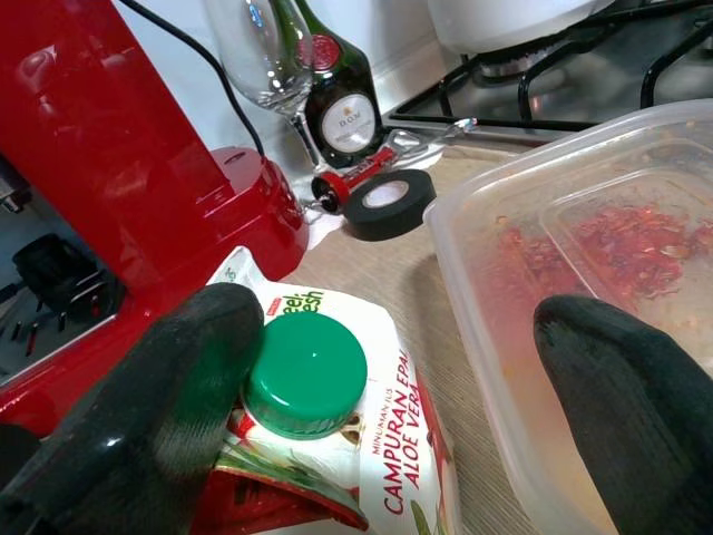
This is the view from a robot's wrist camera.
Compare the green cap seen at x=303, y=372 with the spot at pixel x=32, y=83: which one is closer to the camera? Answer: The green cap seen at x=303, y=372, it seems.
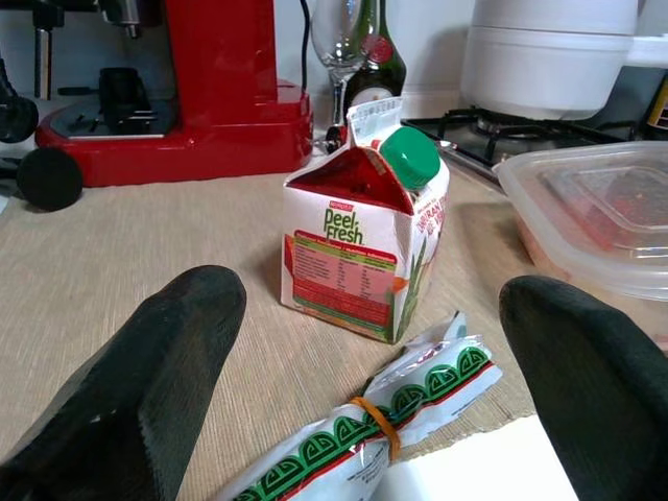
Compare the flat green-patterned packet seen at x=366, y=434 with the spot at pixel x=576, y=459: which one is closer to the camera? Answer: The spot at pixel x=576, y=459, it seems.
